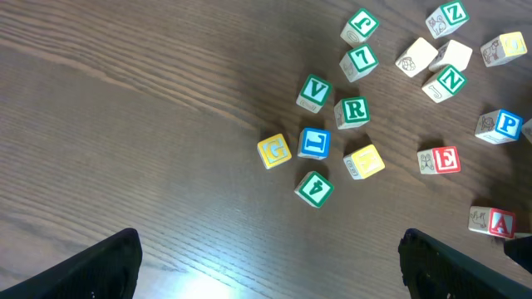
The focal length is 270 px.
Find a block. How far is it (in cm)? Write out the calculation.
Position in the image: (414, 59)
Edge pixels: (408, 49), (425, 66)
Apparent size = sqrt((425 - 408)**2 + (66 - 49)**2) = 24 px
Actual size ~ 3.0 cm
Depth = focal length * actual size / apparent size = 270 * 3.0 / 24 = 33.8 cm
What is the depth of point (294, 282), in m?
0.308
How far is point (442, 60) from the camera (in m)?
0.328
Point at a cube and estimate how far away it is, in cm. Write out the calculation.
Position in the image: (314, 189)
Edge pixels: (303, 180), (326, 198)
Apparent size = sqrt((326 - 303)**2 + (198 - 180)**2) = 29 px
Actual size ~ 3.3 cm
Depth = focal length * actual size / apparent size = 270 * 3.3 / 29 = 30.7 cm
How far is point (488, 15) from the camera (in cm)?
37.0
